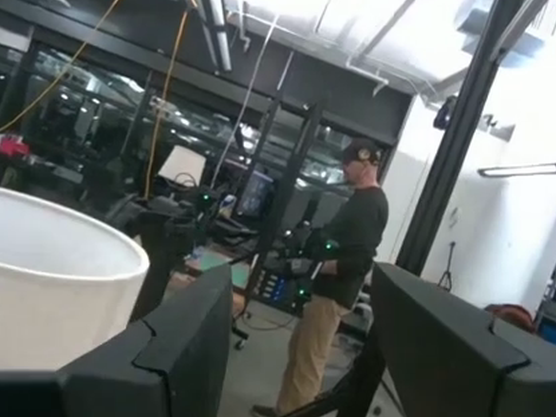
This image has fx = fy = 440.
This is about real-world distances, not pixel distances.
Q1. Distance from pixel (x=101, y=103) to pixel (x=521, y=193)?
A1. About 4.55 m

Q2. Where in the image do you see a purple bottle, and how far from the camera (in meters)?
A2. Not visible

Q3. Give the pixel coordinates of a person.
A3. (x=339, y=276)

